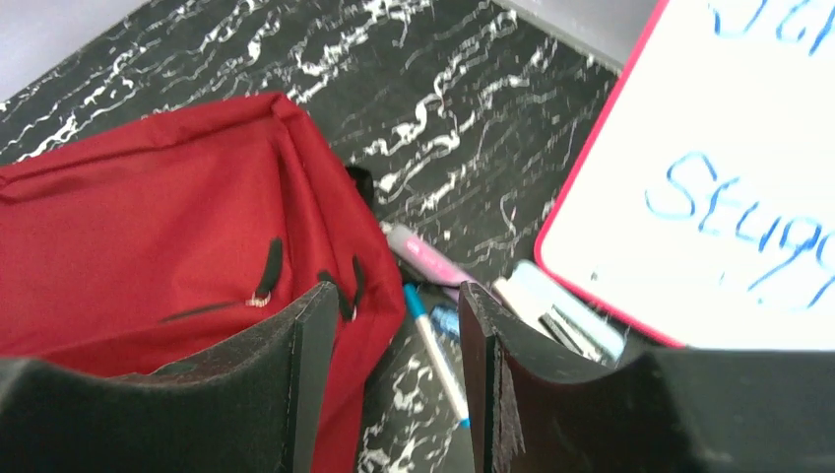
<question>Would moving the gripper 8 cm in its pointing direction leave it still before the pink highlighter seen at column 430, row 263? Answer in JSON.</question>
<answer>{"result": true}</answer>
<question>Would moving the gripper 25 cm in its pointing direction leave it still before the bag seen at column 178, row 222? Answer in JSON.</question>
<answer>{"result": false}</answer>
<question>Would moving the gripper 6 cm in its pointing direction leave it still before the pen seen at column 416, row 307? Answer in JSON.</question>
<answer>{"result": true}</answer>
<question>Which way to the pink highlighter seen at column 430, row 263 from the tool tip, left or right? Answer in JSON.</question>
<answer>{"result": "right"}</answer>
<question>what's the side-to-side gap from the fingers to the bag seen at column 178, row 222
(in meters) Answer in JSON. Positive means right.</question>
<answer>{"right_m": -0.176}</answer>
